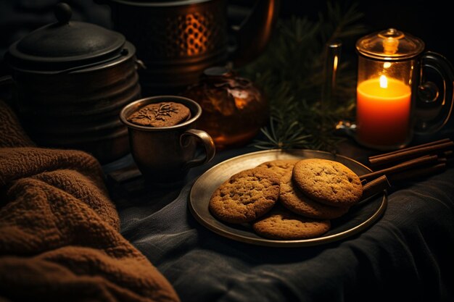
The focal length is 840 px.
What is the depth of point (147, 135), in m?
0.877
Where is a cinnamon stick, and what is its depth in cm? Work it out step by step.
Pixel: (402, 166)
Edge pixels: (360, 178), (438, 156)
Apparent span = √((438 - 360)² + (178 - 156)²) = 81 px
True span ≈ 8.7 cm
Depth = focal length · true span / apparent span = 840 · 8.7 / 81 = 90.2 cm
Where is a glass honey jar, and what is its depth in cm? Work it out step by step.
Pixel: (228, 107)
Edge pixels: (203, 72), (252, 137)
Apparent span = √((252 - 203)² + (137 - 72)²) = 81 px
True span ≈ 9.5 cm
Depth = focal length · true span / apparent span = 840 · 9.5 / 81 = 98.5 cm
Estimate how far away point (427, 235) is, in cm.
84.5
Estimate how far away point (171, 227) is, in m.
0.845
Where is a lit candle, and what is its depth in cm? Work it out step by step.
Pixel: (383, 111)
Edge pixels: (383, 75), (383, 146)
Apparent span = 146 - 75 = 71 px
True span ≈ 8.1 cm
Depth = focal length · true span / apparent span = 840 · 8.1 / 71 = 95.8 cm
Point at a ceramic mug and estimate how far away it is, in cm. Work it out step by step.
Pixel: (167, 143)
Edge pixels: (120, 116), (207, 162)
Apparent span = √((207 - 120)² + (162 - 116)²) = 98 px
True span ≈ 10.4 cm
Depth = focal length · true span / apparent span = 840 · 10.4 / 98 = 89.1 cm
